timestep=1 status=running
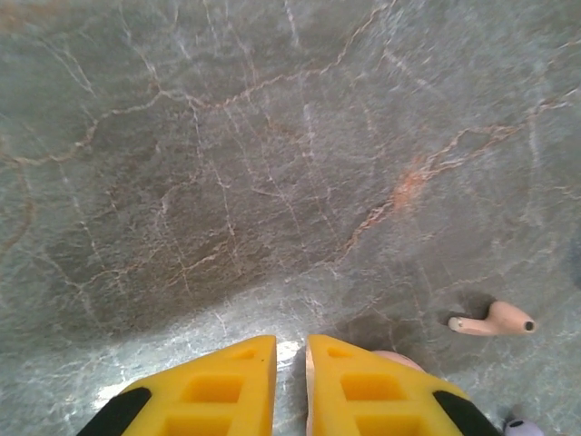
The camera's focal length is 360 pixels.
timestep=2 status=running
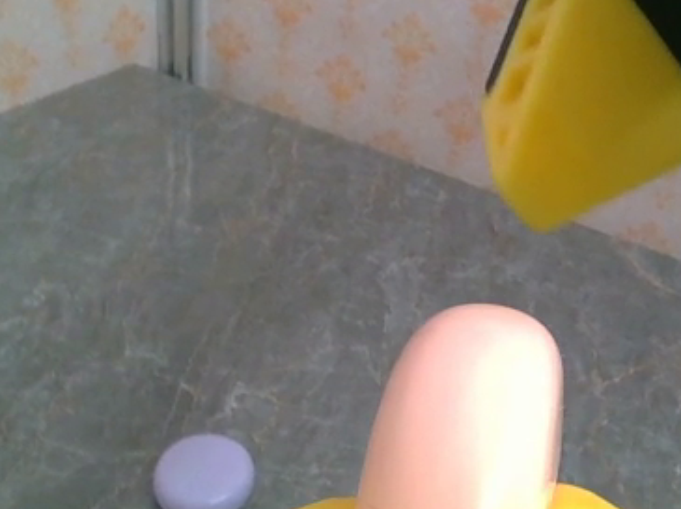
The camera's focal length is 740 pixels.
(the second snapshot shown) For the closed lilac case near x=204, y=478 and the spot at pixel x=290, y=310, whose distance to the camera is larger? the spot at pixel x=290, y=310
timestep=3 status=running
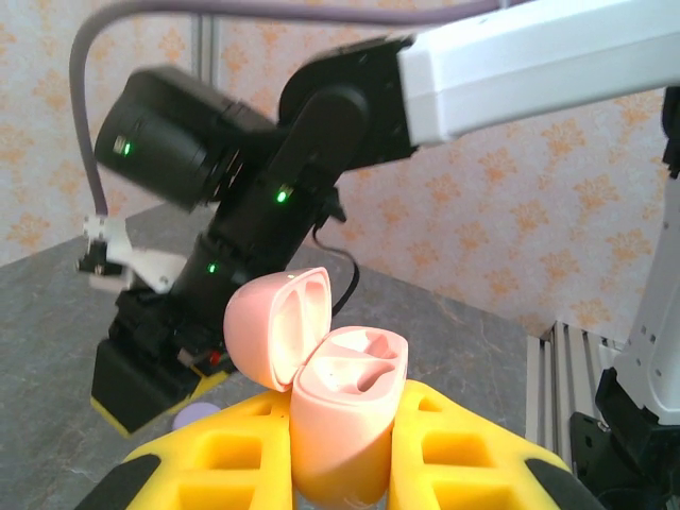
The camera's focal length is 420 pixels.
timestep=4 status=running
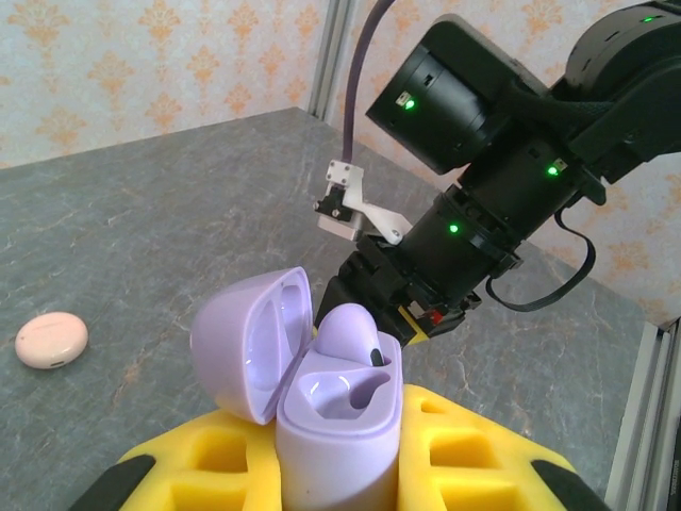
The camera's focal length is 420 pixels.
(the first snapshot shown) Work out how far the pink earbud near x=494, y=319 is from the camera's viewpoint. 14.3cm
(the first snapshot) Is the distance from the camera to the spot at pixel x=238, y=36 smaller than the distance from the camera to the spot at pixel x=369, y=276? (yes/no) yes
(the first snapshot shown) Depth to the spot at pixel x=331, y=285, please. 12.1cm
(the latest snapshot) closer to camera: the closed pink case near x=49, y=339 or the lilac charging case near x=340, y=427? the lilac charging case
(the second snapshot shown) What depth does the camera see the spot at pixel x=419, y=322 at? 52.3cm
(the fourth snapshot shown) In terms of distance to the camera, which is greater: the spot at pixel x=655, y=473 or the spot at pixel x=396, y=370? the spot at pixel x=655, y=473
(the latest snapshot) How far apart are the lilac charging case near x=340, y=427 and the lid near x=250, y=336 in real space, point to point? 1.9cm
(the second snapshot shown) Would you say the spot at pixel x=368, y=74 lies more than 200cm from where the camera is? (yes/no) no
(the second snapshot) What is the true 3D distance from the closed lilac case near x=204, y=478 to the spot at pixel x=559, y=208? 27.8cm
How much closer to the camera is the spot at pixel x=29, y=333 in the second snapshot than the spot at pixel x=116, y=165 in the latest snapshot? 8.7cm
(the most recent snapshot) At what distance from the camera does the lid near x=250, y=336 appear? 6.5cm
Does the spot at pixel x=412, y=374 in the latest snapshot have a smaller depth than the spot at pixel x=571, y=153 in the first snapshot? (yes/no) no
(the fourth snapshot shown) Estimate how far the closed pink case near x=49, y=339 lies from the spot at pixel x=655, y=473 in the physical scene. 55.5cm
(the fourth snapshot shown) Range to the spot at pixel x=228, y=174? 60.4cm
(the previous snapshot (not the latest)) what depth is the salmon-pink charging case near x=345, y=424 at 6.9cm
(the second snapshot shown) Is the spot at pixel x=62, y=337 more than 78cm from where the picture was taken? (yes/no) no
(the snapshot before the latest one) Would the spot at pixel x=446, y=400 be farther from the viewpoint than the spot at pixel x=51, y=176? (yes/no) no
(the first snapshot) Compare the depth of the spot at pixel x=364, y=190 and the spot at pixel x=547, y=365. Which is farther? the spot at pixel x=547, y=365
